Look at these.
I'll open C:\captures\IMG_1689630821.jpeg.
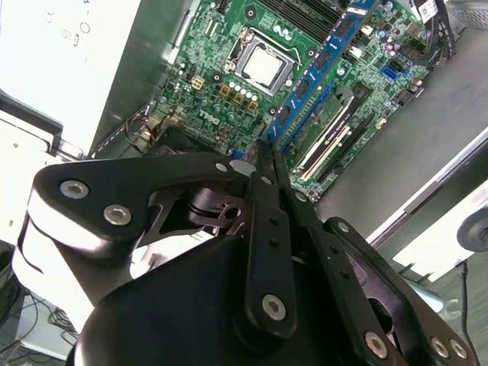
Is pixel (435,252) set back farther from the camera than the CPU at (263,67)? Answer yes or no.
yes

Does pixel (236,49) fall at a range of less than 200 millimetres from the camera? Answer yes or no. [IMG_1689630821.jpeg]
no

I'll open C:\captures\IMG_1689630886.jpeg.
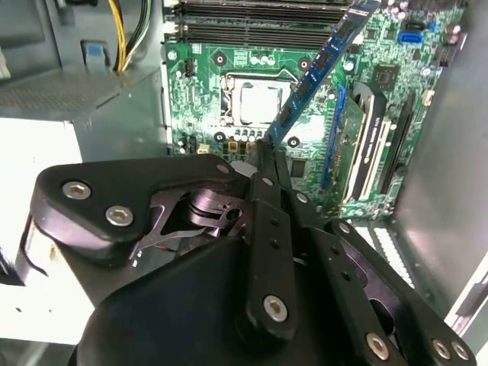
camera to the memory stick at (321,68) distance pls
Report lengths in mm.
162 millimetres or so.

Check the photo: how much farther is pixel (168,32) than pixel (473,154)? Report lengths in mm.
by 34 millimetres

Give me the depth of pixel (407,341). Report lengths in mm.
Pixel (407,341) sits about 84 millimetres away.

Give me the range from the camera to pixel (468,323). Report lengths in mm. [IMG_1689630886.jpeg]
191 millimetres from the camera.

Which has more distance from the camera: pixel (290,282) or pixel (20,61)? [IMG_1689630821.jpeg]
Pixel (20,61) is the farther one.

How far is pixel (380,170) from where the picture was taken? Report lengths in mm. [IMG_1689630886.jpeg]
313 millimetres, roughly.

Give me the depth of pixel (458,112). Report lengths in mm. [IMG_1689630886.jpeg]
Roughly 241 millimetres.

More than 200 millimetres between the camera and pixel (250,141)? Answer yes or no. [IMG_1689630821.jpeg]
yes

